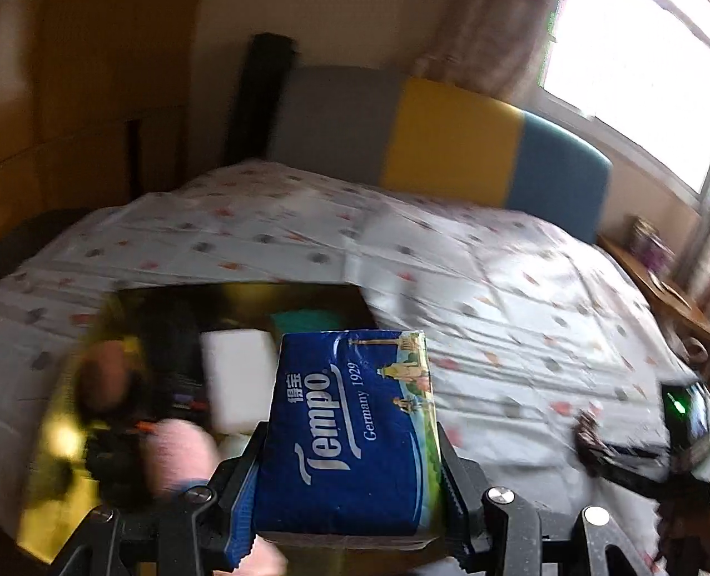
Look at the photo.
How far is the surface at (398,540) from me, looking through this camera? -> 70 mm
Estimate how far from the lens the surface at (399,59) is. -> 1053 mm
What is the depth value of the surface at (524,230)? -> 809 mm
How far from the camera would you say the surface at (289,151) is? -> 1014 mm
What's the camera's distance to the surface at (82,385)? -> 217 mm
